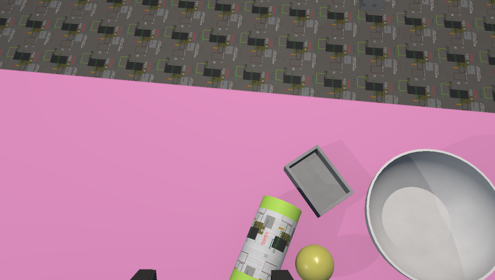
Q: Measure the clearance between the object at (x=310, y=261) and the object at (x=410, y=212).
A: 2 inches.
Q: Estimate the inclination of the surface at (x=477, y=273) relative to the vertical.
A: 11 degrees.
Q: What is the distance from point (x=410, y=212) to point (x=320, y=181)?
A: 4 inches.
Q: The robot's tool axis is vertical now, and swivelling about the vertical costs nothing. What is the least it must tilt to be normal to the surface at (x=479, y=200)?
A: 62 degrees.
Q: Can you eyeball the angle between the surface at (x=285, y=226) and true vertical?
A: 59 degrees.
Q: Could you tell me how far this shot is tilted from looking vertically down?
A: 19 degrees.
